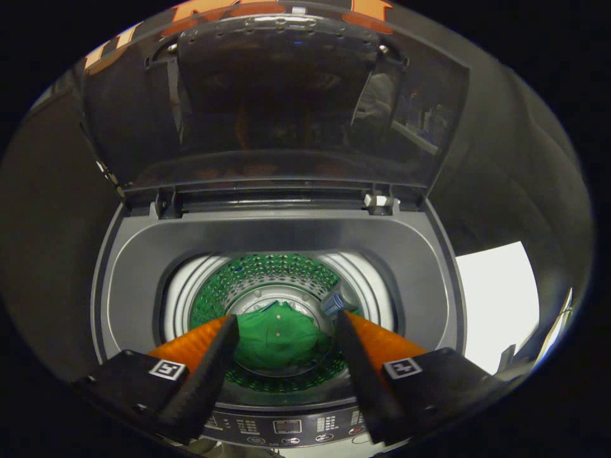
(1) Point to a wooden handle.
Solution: Not visible
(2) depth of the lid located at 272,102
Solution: 16 centimeters
